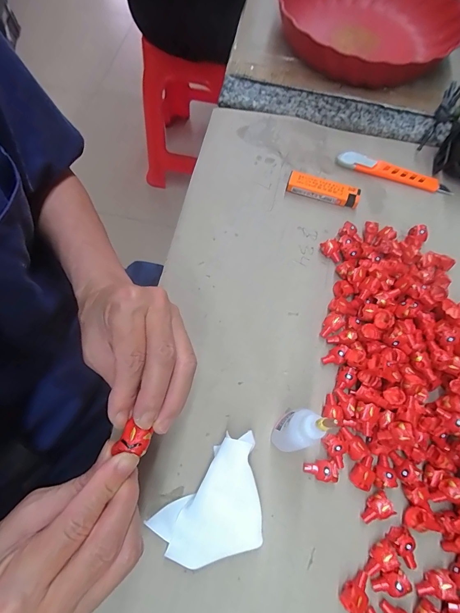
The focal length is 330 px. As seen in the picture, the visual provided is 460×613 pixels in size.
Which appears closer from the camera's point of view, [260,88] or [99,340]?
[99,340]

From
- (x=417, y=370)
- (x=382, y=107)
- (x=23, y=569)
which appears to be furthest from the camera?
(x=382, y=107)

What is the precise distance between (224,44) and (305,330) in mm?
718

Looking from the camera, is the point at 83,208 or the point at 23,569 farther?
the point at 83,208

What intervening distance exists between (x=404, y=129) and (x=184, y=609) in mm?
543

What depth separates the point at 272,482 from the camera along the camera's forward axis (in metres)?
0.26

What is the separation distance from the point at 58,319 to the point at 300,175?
0.29 m

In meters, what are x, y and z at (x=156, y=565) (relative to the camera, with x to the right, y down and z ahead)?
(-0.054, 0.189, 0.240)

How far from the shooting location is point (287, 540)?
9.72 inches

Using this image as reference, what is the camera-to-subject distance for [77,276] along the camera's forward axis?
26.9 centimetres

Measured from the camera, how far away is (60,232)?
29.4cm

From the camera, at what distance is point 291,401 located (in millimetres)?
288

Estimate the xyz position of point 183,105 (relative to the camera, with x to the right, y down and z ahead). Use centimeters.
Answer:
(-19.0, -82.1, 134.0)

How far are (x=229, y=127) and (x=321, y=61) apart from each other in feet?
0.46

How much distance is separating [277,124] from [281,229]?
156 millimetres

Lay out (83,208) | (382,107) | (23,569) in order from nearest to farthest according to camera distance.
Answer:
(23,569)
(83,208)
(382,107)

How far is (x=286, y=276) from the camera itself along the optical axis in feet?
1.10

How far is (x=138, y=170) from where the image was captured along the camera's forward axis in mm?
2268

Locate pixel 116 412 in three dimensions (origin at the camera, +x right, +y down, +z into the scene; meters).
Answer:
(-0.068, 0.063, 0.196)

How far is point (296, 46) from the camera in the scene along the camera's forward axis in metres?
0.42

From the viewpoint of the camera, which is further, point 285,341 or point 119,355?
point 285,341

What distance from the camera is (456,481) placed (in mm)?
249

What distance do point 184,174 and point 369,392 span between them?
106.2 centimetres
